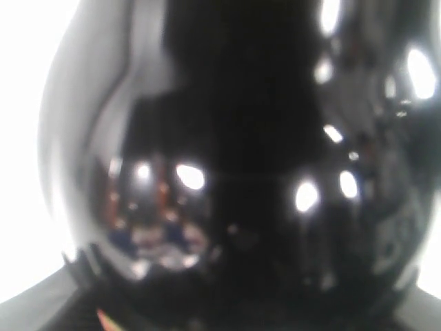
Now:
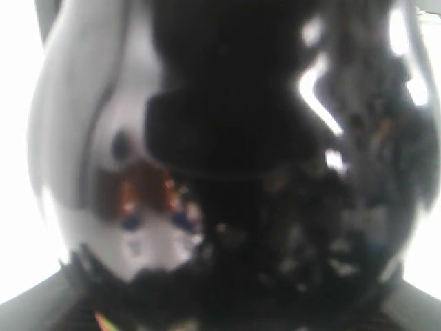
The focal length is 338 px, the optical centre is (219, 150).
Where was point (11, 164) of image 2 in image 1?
out of view
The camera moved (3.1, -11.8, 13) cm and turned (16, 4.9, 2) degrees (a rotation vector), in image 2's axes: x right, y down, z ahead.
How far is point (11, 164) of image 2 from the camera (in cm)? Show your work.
In image 1: out of view, so can't triangulate
Estimated depth ≈ 50.2 cm
